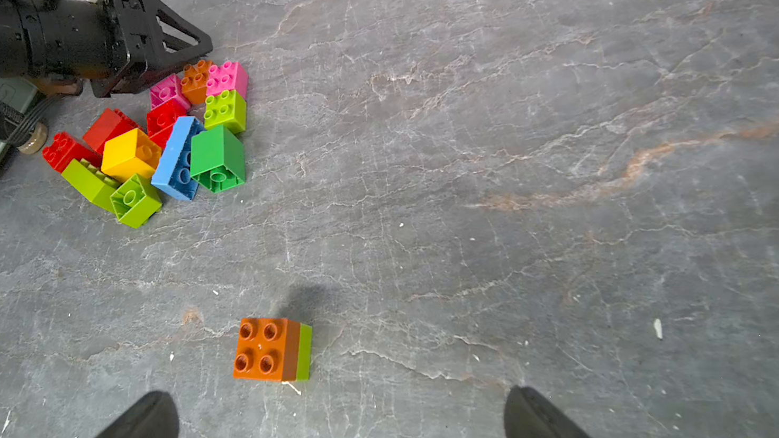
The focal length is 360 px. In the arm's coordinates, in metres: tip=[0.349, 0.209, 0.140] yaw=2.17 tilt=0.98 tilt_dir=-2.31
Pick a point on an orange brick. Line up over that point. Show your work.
Orange brick: at (267, 336)
Spot straight below the gripper: (415, 404)
Gap right in the image ≈ -0.076 m
Gap up in the image ≈ 0.032 m
Image right, in the arm's axes = (cos(yaw), sin(yaw)) = (cos(2.17), sin(2.17)) = (-0.564, 0.826)
Image up, in the arm's axes = (-sin(yaw), cos(yaw)) = (-0.826, -0.564)
Move = gap right · image right + gap up · image up = -0.076 · (-0.564, 0.826) + 0.032 · (-0.826, -0.564) = (0.016, -0.081) m
Target = tip + move = (0.349, 0.209) + (0.016, -0.081) = (0.365, 0.128) m
Length of the move = √(0.016² + (-0.081)²) = 0.083 m
Lined up already (within 0.02 m)? 0.083 ≥ 0.02, so no
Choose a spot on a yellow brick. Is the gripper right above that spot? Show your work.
Yellow brick: at (129, 151)
Spot straight below the gripper: (415, 404)
Gap right in the image ≈ -0.235 m
Gap up in the image ≈ 0.187 m
Image right, in the arm's axes = (cos(yaw), sin(yaw)) = (cos(2.17), sin(2.17)) = (-0.564, 0.826)
Image up, in the arm's axes = (-sin(yaw), cos(yaw)) = (-0.826, -0.564)
Move = gap right · image right + gap up · image up = -0.235 · (-0.564, 0.826) + 0.187 · (-0.826, -0.564) = (-0.022, -0.300) m
Target = tip + move = (0.349, 0.209) + (-0.022, -0.300) = (0.327, -0.091) m
Length of the move = √((-0.022)² + (-0.300)²) = 0.301 m
Lined up (within 0.02 m)? 0.301 ≥ 0.02, so no
